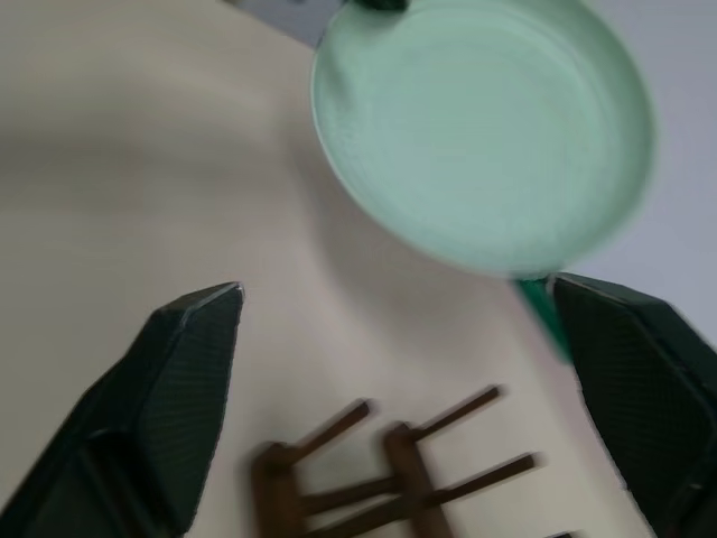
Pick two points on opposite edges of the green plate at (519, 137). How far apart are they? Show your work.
True size ~ 20.7 cm
Edges: (319, 137), (653, 137)
Size in the image = 653 - 319 = 334 px
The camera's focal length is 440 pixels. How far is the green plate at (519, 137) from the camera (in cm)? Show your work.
Distance from the camera = focal length * true size / size in the image = 440 * 20.7 / 334 = 27.3 cm
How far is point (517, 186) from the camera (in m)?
0.266
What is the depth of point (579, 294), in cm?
8.9
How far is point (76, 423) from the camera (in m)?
0.058
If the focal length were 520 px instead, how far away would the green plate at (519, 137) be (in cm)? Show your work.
Distance from the camera = focal length * true size / size in the image = 520 * 20.7 / 334 = 32.2 cm
